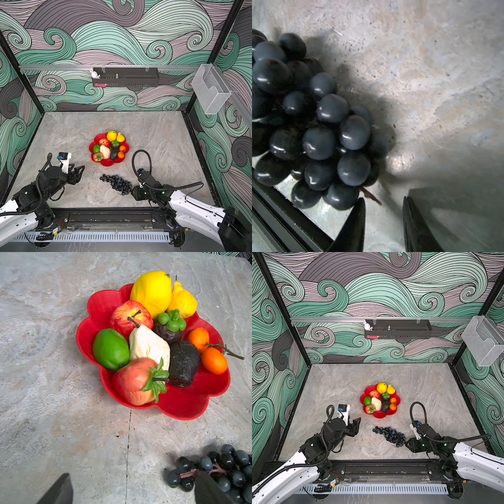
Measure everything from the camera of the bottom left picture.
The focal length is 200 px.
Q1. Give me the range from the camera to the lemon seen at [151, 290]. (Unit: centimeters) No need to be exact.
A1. ~32 cm

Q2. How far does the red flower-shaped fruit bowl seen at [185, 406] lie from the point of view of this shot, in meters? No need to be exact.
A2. ~0.27 m

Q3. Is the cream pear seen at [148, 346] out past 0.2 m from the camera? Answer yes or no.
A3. yes

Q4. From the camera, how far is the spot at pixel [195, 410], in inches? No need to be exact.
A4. ~10 in

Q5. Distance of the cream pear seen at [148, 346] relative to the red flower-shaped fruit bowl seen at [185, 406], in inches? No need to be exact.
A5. ~4 in

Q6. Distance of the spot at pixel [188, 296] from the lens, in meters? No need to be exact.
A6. ~0.34 m

